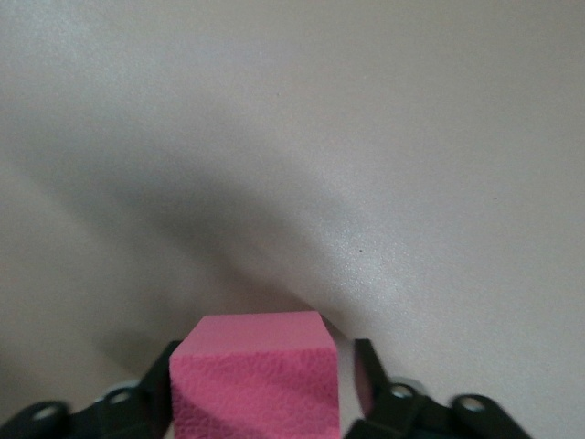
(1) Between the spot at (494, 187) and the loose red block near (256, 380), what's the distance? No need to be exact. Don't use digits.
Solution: fifteen centimetres
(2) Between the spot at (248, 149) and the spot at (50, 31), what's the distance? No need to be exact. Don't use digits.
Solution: twelve centimetres
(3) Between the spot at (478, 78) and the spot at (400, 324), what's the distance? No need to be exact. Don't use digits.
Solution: fourteen centimetres
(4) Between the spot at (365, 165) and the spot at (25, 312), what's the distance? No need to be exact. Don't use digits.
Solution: nineteen centimetres
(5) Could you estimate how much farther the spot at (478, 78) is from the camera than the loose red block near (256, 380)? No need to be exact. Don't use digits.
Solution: six centimetres
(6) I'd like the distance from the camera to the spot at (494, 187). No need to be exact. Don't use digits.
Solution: eighteen centimetres
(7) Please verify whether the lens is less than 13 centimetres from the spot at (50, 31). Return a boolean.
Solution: false
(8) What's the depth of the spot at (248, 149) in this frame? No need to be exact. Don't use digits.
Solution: eighteen centimetres
